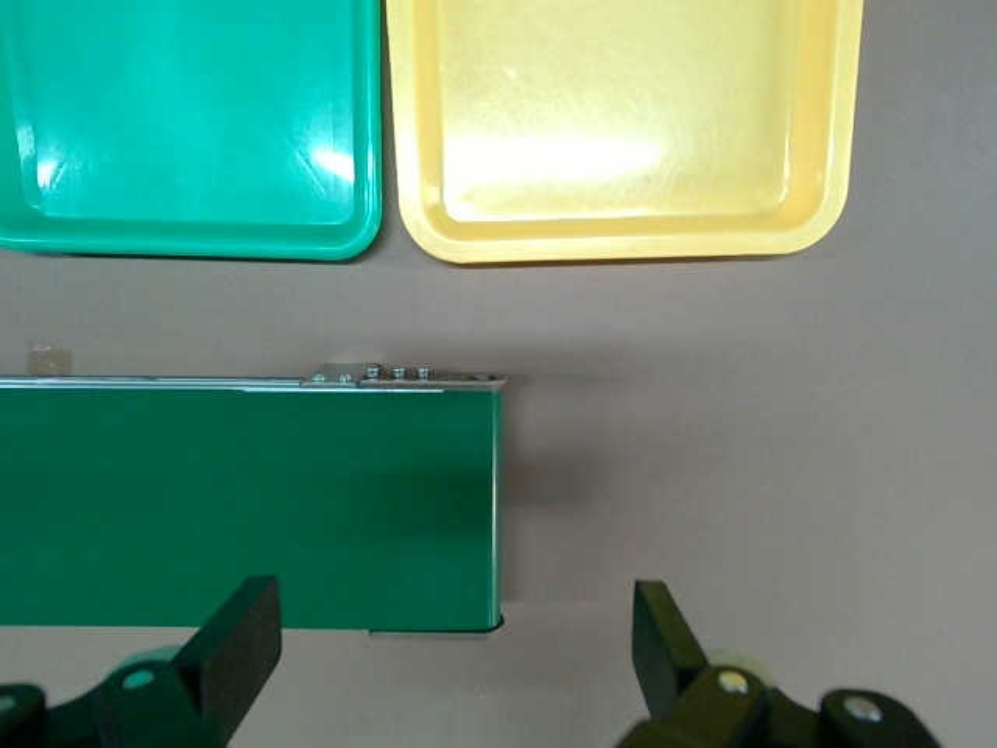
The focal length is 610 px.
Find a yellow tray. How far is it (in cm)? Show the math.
Position in the image: (623, 240)
Edges: (394, 132), (852, 132)
Size in the image = 852 - 394 = 458 px
Physical size ~ 26.6 cm
Depth = focal length * physical size / size in the image = 610 * 26.6 / 458 = 35.4 cm
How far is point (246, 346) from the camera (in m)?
0.402
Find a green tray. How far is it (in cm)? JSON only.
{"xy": [189, 240], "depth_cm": 36.7}
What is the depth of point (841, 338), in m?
0.396
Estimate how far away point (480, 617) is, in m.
0.367
